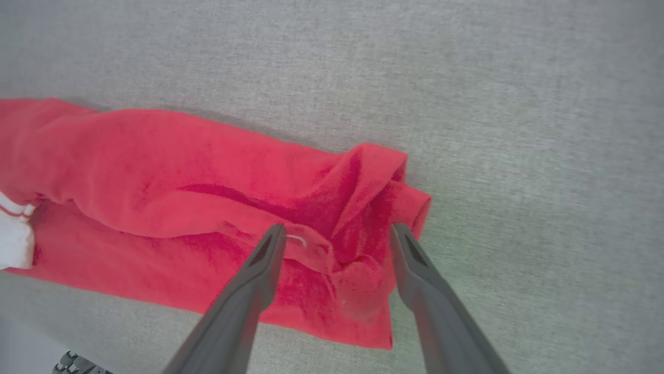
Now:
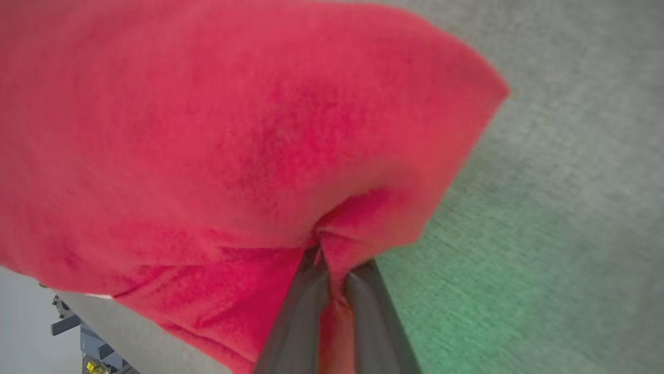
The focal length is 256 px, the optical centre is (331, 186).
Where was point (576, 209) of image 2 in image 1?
[382, 129]
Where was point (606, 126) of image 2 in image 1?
[382, 81]
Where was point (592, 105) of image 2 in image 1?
[371, 74]
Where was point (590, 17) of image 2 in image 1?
[358, 33]
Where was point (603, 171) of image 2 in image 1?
[389, 104]
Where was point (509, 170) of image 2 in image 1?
[341, 120]
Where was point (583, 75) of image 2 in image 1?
[362, 61]
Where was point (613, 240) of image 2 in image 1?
[410, 139]
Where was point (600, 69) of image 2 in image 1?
[370, 55]
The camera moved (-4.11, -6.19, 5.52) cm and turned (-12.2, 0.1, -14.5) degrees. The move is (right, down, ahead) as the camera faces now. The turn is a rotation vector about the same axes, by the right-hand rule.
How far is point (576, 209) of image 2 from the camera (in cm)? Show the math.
Match in image 1: (382, 129)
Lens distortion: too large to triangulate
Estimated depth ≈ 8.2 cm
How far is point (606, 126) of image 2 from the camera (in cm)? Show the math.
Match in image 1: (382, 81)
Lens distortion: too large to triangulate
Estimated depth ≈ 7.8 cm
